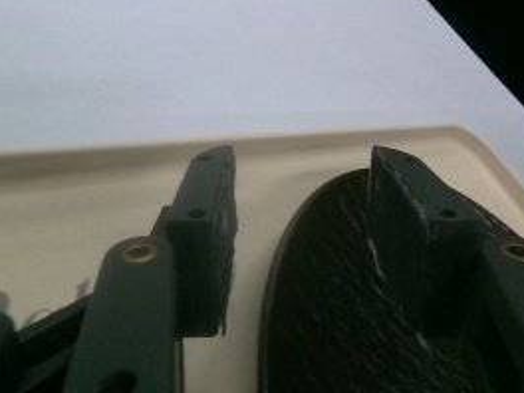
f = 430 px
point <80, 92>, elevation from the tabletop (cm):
0.0
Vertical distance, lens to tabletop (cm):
13.3
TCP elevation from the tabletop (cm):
6.0
